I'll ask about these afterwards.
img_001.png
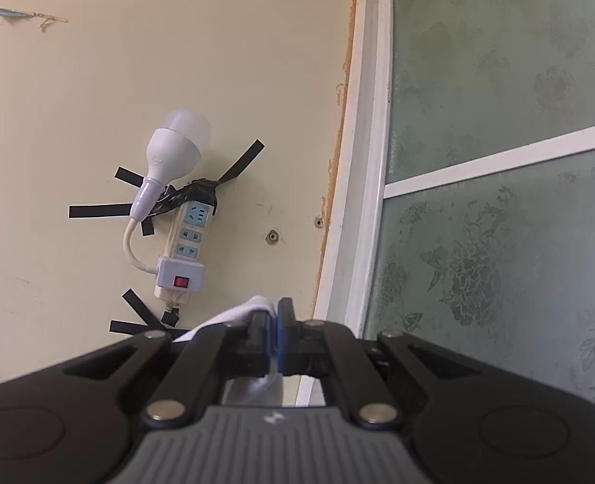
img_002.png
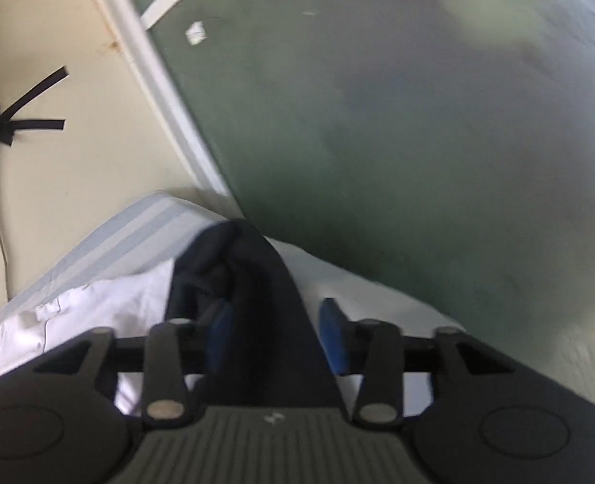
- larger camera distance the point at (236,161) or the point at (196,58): the point at (236,161)
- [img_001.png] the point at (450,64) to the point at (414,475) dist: 52.9 cm
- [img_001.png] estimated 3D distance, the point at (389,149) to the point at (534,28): 29.2 cm
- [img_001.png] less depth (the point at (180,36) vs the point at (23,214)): the point at (23,214)
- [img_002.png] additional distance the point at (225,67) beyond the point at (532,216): 15.7 cm
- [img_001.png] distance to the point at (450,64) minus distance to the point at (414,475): 39.5 cm
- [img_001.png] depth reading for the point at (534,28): 30.5 cm
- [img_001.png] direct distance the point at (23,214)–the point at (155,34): 34.3 cm
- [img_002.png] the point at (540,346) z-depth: 22.8 cm
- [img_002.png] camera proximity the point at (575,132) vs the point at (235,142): the point at (575,132)
